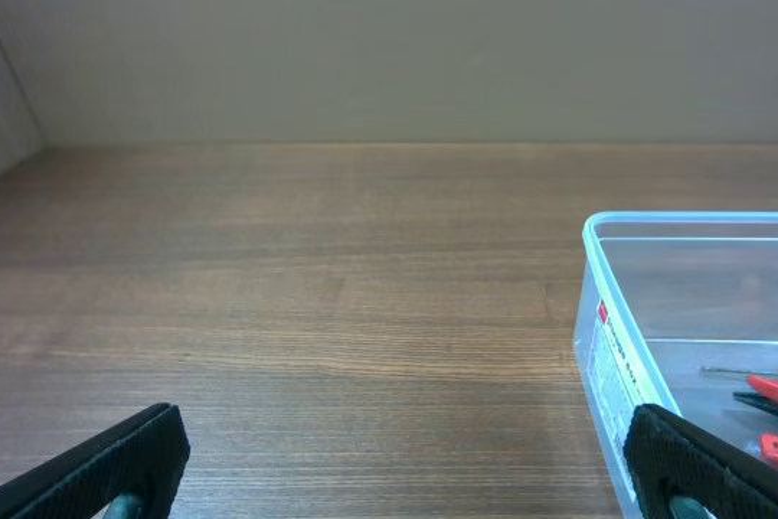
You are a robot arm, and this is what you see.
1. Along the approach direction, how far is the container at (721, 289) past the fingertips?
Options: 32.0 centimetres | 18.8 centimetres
18.8 centimetres
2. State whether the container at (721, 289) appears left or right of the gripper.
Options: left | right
right
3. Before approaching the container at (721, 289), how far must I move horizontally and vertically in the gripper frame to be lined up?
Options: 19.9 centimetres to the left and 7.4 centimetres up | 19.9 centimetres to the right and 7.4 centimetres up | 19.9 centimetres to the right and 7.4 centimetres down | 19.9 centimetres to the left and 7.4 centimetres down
19.9 centimetres to the right and 7.4 centimetres down
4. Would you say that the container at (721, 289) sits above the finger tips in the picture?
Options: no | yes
yes
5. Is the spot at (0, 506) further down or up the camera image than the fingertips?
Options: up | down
down
